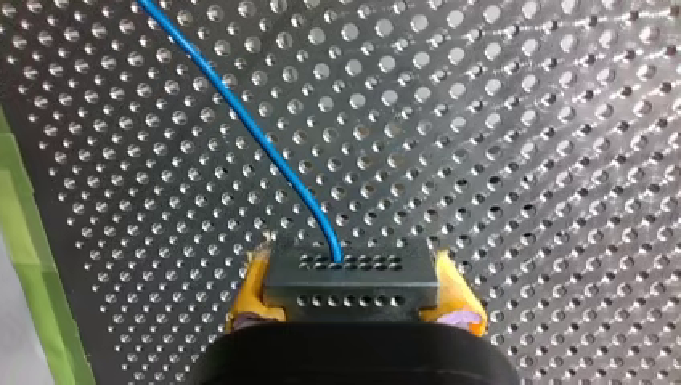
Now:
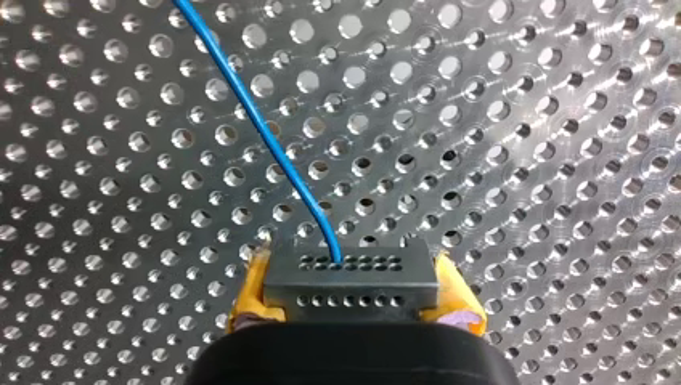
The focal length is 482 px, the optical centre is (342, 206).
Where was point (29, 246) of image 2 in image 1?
[227, 259]
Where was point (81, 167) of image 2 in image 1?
[268, 209]
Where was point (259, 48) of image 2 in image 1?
[396, 136]
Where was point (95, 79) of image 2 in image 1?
[285, 154]
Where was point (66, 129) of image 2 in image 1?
[262, 184]
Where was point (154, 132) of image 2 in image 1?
[320, 188]
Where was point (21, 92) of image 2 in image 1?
[236, 161]
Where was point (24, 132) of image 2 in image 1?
[234, 186]
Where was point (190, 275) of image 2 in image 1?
hidden
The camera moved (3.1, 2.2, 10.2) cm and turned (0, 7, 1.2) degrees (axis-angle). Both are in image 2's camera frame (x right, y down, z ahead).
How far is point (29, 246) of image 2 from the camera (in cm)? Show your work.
Match in image 1: (227, 259)
Lens distortion: small
Corrected for the turn = (227, 259) rotated by (0, -7, -1.2) degrees = (164, 264)
Parallax in x = 164 - 29 = 135 px
Pixels from centre = 164 - 342 = -178 px
Depth = (focal length * move right - pixels from centre * move ahead) / parallax = (482 * 3.1 - (-178) * 10.2) / 135 = (1494.2 - (-1815.6)) / 135 = 3309.8 / 135 = 24.5 cm
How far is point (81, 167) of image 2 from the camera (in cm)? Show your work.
Match in image 1: (268, 209)
Lens distortion: small
Corrected for the turn = (268, 209) rotated by (0, -7, -1.2) degrees = (206, 211)
Parallax in x = 206 - 81 = 125 px
Pixels from centre = 206 - 342 = -136 px
Depth = (focal length * move right - pixels from centre * move ahead) / parallax = (482 * 3.1 - (-136) * 10.2) / 125 = (1494.2 - (-1387.2)) / 125 = 2881.4 / 125 = 23.1 cm
